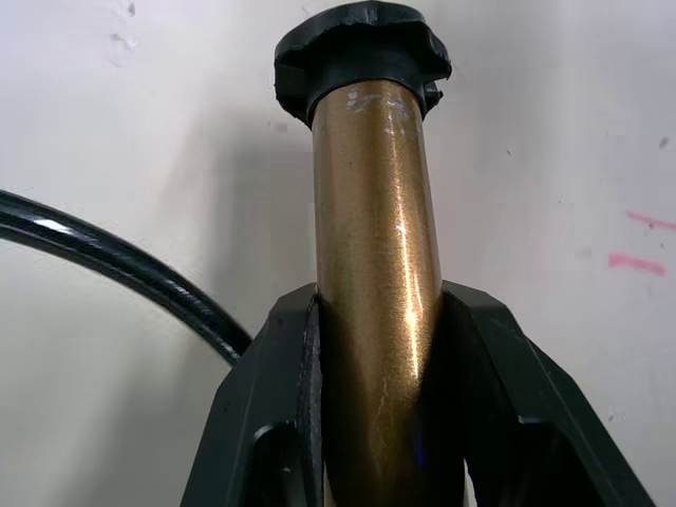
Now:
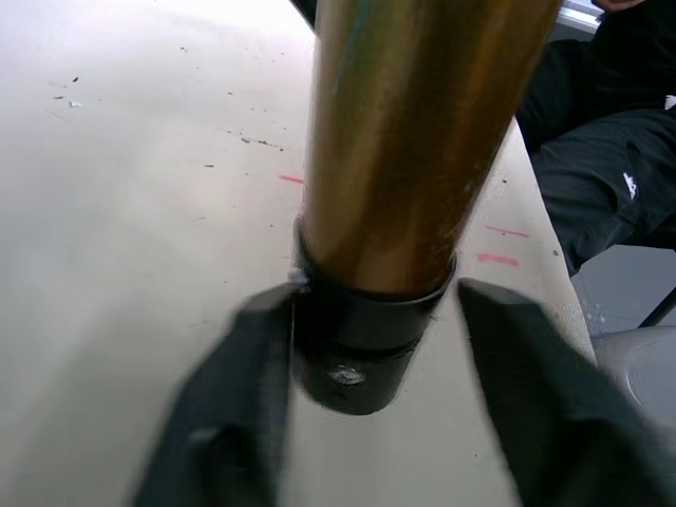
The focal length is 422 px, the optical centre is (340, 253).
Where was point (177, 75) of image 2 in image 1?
[256, 38]
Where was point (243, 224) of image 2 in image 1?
hidden
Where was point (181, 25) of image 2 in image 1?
out of view
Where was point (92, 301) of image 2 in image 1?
[168, 372]
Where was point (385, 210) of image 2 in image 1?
moved
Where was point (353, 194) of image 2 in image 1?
moved
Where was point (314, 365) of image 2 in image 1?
on the gripper
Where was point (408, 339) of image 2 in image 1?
on the gripper
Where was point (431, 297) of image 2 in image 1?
on the gripper
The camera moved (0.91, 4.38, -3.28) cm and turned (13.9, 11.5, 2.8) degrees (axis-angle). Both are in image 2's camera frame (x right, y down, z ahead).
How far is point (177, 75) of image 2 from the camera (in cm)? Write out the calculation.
Same point in image 1: (256, 38)
Lens distortion: small
Corrected for the turn = (256, 38) rotated by (-13.9, -11.5, -2.8) degrees = (167, 152)
Parallax in y = 152 - 75 = 77 px
Pixels from centre = 152 - 253 = -101 px
Depth = (focal length × move down - pixels from centre × move ahead) / parallax = (422 × 4.38 - (-101) × (-3.28)) / 77 = (1848.36 - 331.28) / 77 = 1517.08 / 77 = 19.7 cm
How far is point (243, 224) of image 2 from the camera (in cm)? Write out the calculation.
Same point in image 1: hidden, so can't triangulate
Depth ≈ 15.3 cm
